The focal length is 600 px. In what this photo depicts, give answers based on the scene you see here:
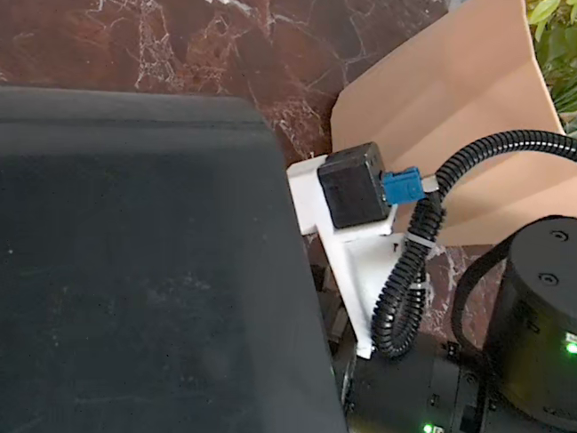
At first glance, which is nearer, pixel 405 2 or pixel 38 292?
pixel 38 292

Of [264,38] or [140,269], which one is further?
[264,38]

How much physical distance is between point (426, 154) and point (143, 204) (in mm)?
362

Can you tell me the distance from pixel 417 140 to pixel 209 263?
0.346m

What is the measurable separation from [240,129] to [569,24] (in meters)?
0.366

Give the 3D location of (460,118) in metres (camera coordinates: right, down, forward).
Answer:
(0.116, -0.067, 0.474)

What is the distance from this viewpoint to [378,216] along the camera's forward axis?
0.985ft

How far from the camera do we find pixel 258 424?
0.603ft

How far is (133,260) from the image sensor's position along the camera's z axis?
16.2cm

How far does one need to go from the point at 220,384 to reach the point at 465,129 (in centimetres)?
34.4

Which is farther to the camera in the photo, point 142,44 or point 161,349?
point 142,44

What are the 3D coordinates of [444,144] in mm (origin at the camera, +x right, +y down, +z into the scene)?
(108, -52, 488)

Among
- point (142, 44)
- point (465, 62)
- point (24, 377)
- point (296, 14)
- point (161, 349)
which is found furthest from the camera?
point (296, 14)

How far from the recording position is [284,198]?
21.6cm

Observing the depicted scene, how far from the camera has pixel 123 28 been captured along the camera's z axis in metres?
0.419

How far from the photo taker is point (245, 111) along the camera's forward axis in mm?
216

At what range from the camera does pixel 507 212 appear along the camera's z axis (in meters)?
0.496

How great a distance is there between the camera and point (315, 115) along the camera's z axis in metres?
0.572

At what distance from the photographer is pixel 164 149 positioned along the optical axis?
18.0 centimetres

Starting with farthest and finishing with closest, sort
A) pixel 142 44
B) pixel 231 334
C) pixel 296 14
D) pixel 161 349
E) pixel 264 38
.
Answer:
pixel 296 14
pixel 264 38
pixel 142 44
pixel 231 334
pixel 161 349

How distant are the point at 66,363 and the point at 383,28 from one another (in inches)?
24.86

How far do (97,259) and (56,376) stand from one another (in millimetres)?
30

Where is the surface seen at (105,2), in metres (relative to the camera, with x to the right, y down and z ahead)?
(-0.132, -0.147, 0.411)
